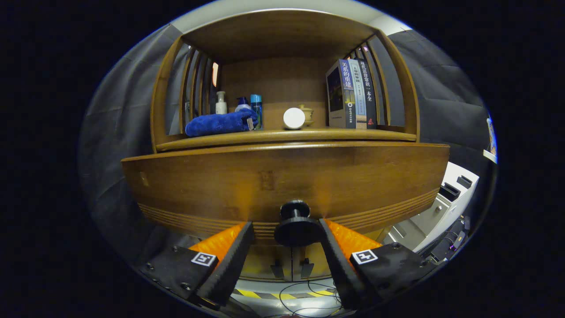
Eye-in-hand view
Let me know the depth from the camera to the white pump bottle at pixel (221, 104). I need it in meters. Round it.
~0.49 m.
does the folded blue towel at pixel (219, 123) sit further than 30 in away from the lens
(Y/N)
N.
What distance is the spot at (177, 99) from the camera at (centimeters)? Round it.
~29 cm.
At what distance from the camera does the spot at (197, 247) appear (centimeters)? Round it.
~8 cm.
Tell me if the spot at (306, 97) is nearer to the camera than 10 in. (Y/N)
N.
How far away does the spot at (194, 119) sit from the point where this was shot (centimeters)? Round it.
~33 cm.
